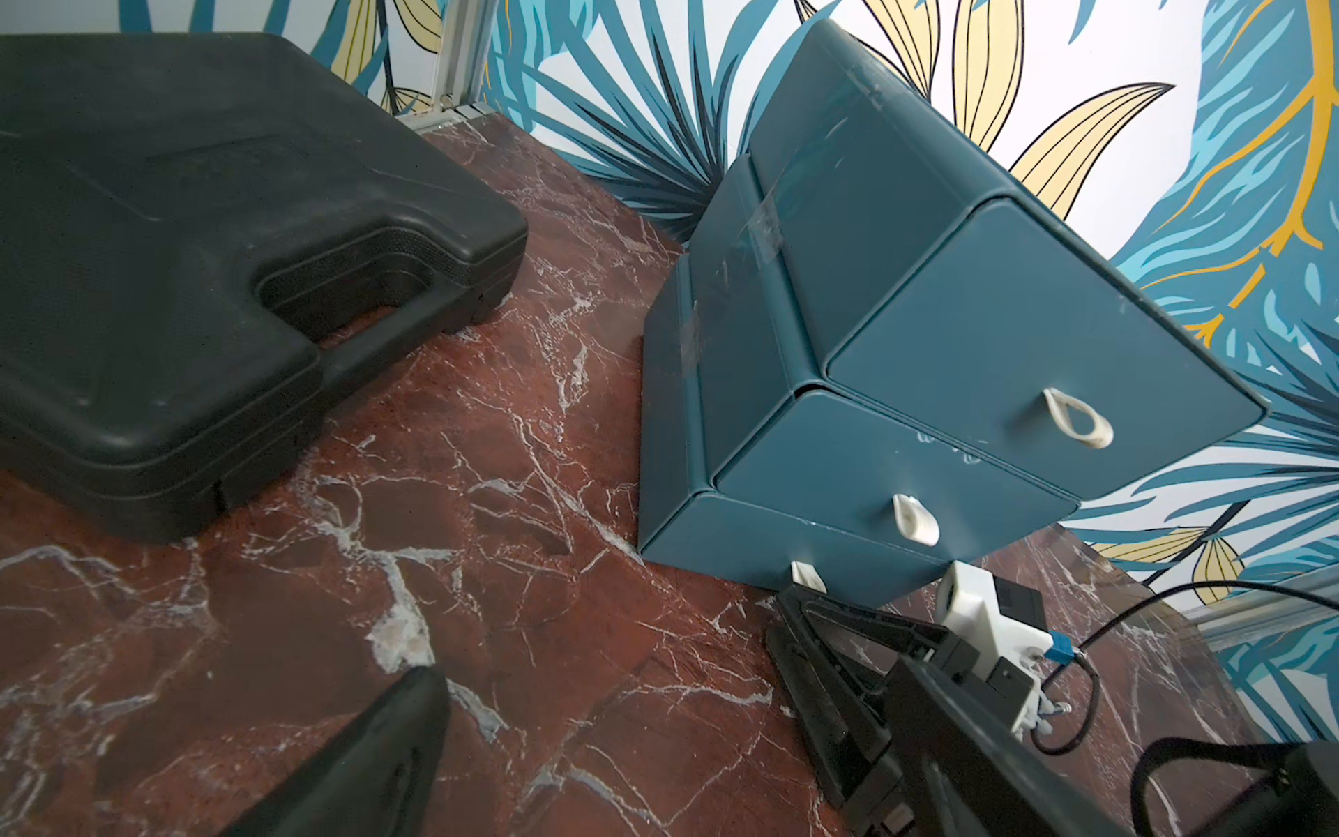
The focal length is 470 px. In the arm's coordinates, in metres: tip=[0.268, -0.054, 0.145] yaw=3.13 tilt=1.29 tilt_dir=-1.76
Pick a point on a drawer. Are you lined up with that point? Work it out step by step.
Drawer: pixel (830, 463)
Spot straight below the gripper: (479, 783)
Gap right in the picture ≈ 0.084 m
Gap up in the picture ≈ 0.094 m
Picture right, in the arm's axes = (cos(yaw), sin(yaw)) = (cos(3.13), sin(3.13)) = (-1.000, 0.012)
Picture up, in the arm's axes = (-sin(yaw), cos(yaw)) = (-0.012, -1.000)
Move = gap right · picture right + gap up · picture up = 0.084 · (-1.000, 0.012) + 0.094 · (-0.012, -1.000) = (-0.085, -0.093) m
Target = tip + move = (0.268, -0.054) + (-0.085, -0.093) = (0.183, -0.147) m
Distance to move = √((-0.085)² + (-0.093)²) = 0.126 m
Lined up (within 0.02 m)? 0.126 ≥ 0.02, so no
